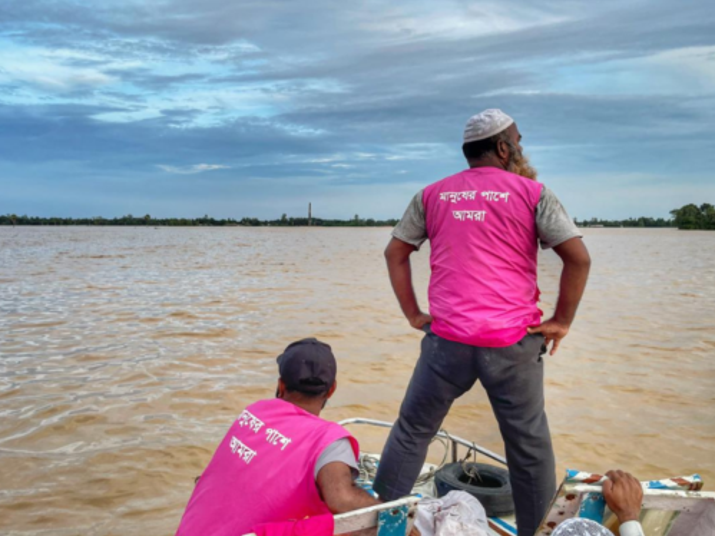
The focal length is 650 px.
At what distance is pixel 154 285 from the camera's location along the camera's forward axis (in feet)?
64.1

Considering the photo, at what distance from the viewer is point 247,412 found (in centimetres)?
271

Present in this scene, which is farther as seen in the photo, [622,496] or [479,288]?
[479,288]

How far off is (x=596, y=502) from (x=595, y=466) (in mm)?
4286

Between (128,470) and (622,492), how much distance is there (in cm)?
484

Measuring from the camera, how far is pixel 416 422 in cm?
365

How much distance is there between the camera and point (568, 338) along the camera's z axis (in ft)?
40.1

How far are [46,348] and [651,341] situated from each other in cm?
1034

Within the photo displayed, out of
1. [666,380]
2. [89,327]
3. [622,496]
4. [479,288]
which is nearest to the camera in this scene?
[622,496]

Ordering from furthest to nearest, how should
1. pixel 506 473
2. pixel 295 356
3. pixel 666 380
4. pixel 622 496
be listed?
1. pixel 666 380
2. pixel 506 473
3. pixel 295 356
4. pixel 622 496

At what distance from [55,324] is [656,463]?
1080 cm

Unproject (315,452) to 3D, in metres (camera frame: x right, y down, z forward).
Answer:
(-0.16, 0.70, 2.48)

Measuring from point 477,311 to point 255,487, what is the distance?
1486 mm

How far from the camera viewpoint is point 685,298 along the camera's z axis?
57.5 feet

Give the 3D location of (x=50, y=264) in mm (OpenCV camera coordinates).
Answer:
(-12750, -148, 27748)

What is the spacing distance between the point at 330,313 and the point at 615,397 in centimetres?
754

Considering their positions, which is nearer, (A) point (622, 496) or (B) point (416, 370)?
(A) point (622, 496)

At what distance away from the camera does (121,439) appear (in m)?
6.67

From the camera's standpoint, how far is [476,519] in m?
3.28

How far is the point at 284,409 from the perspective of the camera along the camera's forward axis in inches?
105

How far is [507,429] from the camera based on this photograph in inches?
136

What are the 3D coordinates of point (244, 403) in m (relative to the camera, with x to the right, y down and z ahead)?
(-1.35, 1.62, 7.89)

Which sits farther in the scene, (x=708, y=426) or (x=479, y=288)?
(x=708, y=426)
